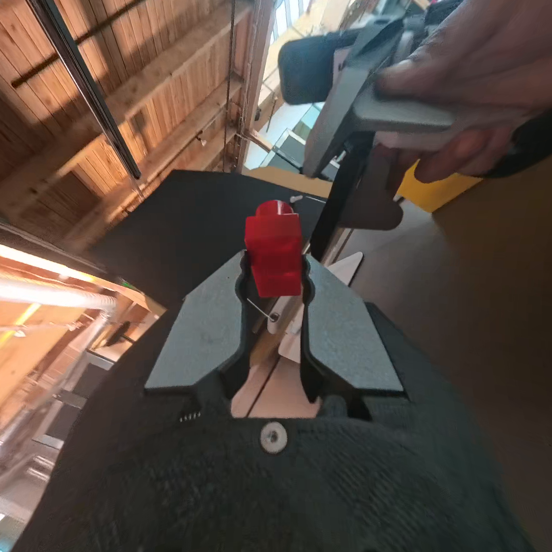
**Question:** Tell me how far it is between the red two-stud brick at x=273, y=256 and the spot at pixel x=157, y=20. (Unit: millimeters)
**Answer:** 4237 mm.

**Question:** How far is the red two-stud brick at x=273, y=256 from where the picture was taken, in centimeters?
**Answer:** 13.4 cm.

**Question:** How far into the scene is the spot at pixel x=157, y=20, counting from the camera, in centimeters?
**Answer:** 274.8 cm.

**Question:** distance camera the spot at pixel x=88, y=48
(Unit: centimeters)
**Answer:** 232.2 cm.

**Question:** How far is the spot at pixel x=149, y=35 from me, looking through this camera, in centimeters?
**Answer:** 277.4 cm.

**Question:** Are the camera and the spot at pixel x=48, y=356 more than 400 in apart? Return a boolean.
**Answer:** False

